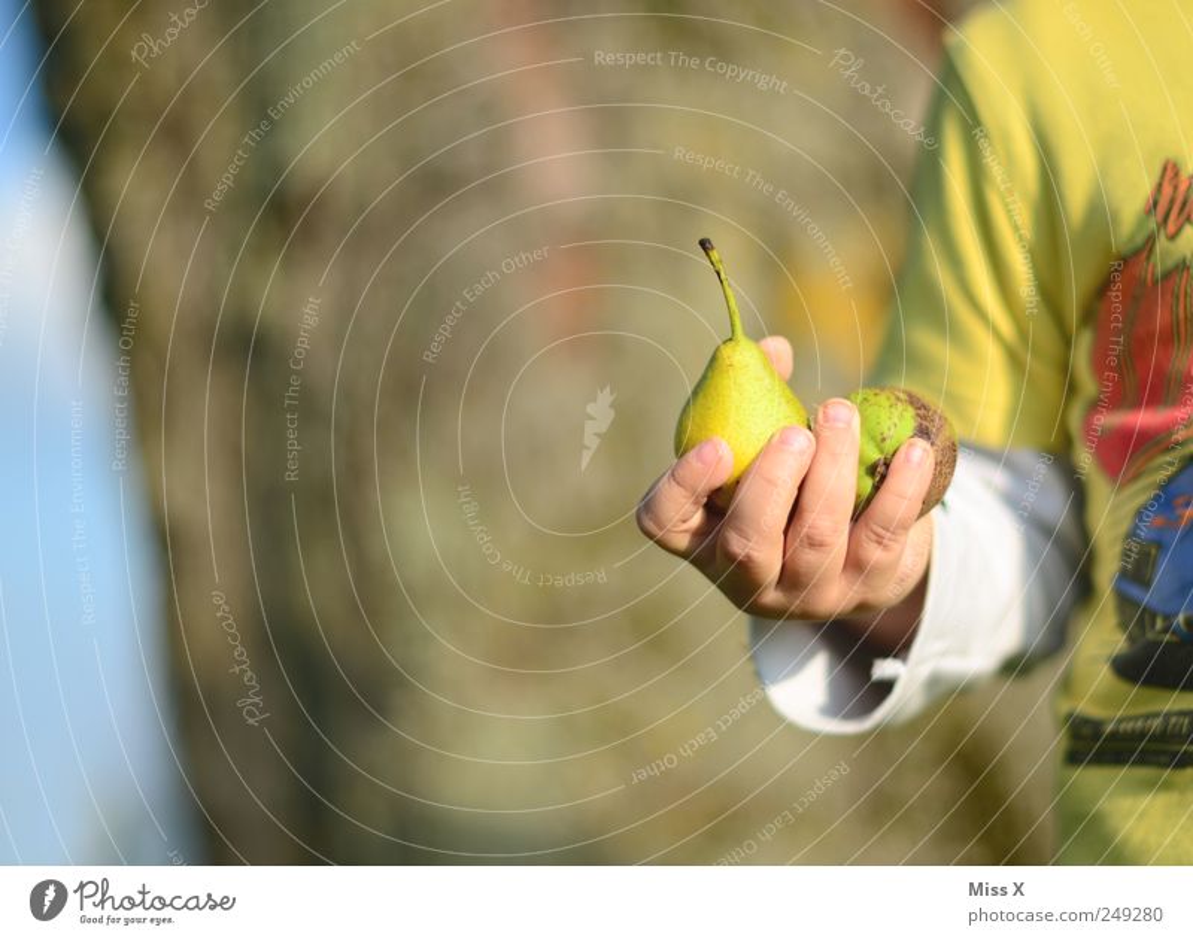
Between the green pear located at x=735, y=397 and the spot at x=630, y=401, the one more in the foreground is the green pear located at x=735, y=397.
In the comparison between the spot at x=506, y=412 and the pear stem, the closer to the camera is the pear stem.
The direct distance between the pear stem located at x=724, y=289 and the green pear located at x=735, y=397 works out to 41mm.
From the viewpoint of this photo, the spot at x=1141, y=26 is 694mm away.
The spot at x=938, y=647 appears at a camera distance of 652mm.
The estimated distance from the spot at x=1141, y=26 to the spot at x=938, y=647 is 214mm.
